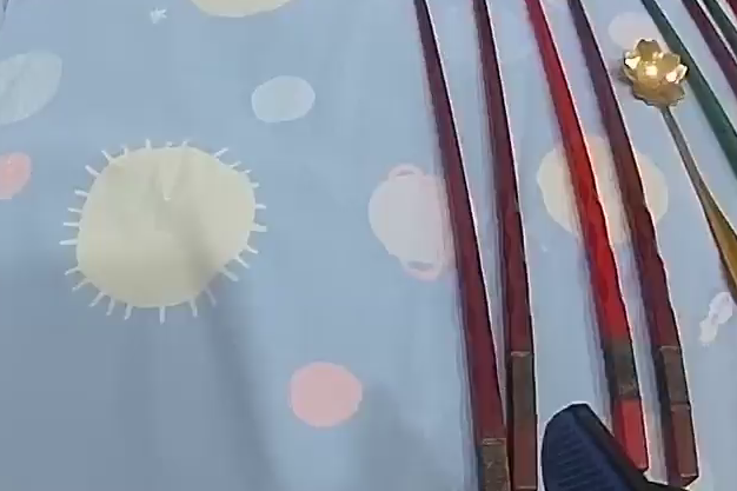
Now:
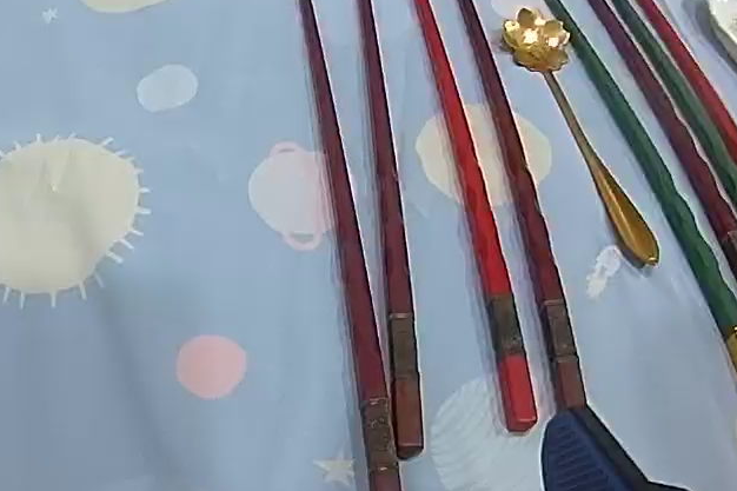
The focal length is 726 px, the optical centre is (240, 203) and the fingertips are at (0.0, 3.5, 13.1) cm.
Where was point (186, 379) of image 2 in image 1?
[298, 407]
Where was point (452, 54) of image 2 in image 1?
[573, 83]
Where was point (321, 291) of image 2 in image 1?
[440, 323]
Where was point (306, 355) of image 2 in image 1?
[423, 388]
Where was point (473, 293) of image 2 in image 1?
[591, 334]
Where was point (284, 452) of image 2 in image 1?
[396, 488]
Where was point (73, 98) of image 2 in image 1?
[183, 103]
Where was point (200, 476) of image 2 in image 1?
out of view
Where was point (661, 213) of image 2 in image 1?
out of view
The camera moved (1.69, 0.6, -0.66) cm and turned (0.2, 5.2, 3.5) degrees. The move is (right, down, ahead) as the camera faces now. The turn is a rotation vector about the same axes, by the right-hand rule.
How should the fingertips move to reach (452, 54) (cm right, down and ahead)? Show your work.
Same point in image 1: (573, 83)
Lens distortion: too large to triangulate
Estimated depth ≈ 26.6 cm
Right of the camera ≈ 8.1 cm
Down from the camera ≈ -5.7 cm
From the fingertips = (right, down, depth) - fingertips = (8.1, -5.7, 26.6) - (0.0, 3.5, 13.1) = (8.1, -9.2, 13.5) cm
Would closing now pinch that exact spot? no
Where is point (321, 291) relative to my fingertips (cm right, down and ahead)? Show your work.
Same point in image 1: (440, 323)
Lens distortion: too large to triangulate
Estimated depth ≈ 20.8 cm
Right of the camera = (x - centre x) × depth / focal length = (321 - 240) × 20.8 / 726 = 2.3 cm
Down from the camera = (y - centre y) × depth / focal length = (291 - 203) × 20.8 / 726 = 2.5 cm
From the fingertips = (right, down, depth) - fingertips = (2.3, 2.5, 20.8) - (0.0, 3.5, 13.1) = (2.3, -1.0, 7.7) cm
Would closing now pinch that exact spot? no
